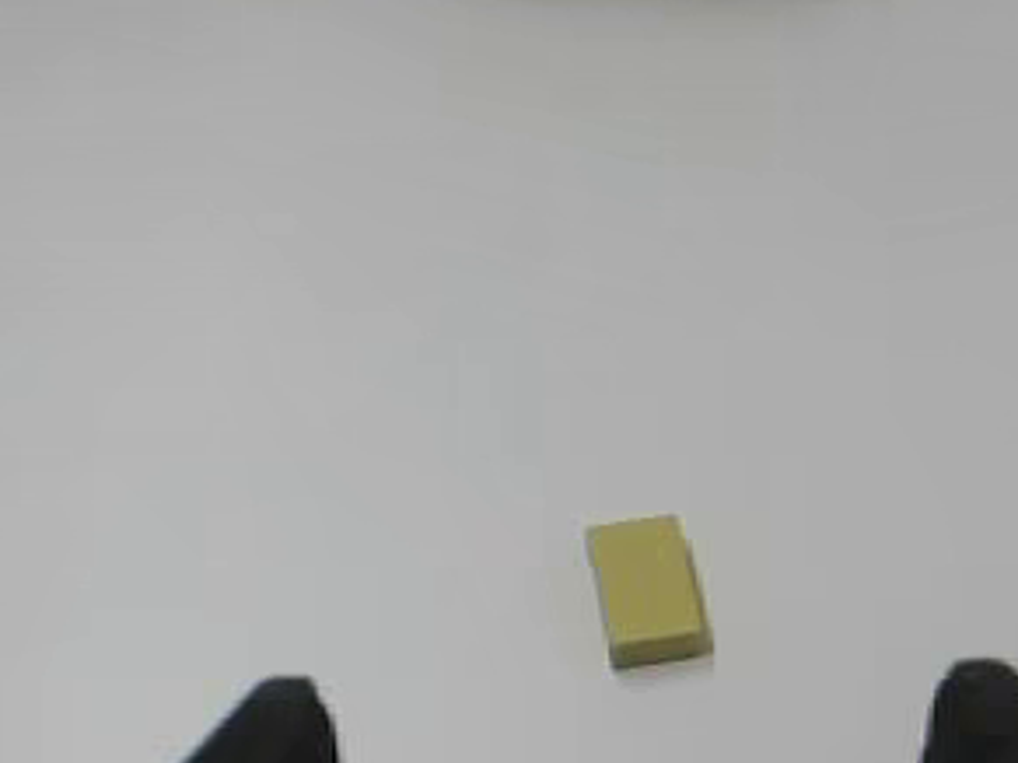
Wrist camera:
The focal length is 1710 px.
The real-world length of the yellow eraser at pixel (x=645, y=572) comes to approximately 0.032m.
From the image, the width of the yellow eraser at pixel (x=645, y=572) is estimated at 0.021m.
The estimated depth of the yellow eraser at pixel (x=645, y=572) from the camera is 0.376m.
